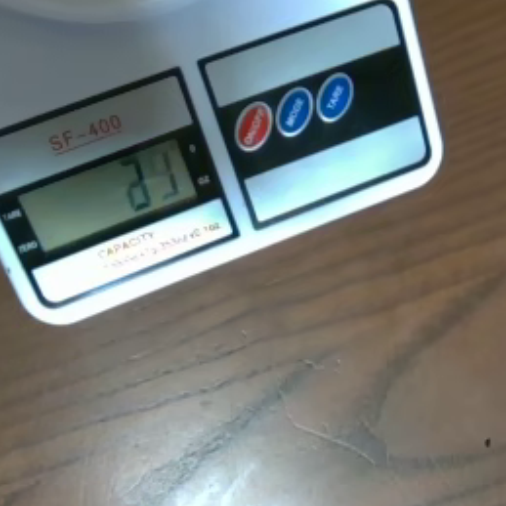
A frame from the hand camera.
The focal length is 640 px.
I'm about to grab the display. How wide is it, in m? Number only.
0.02
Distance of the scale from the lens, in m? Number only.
0.20
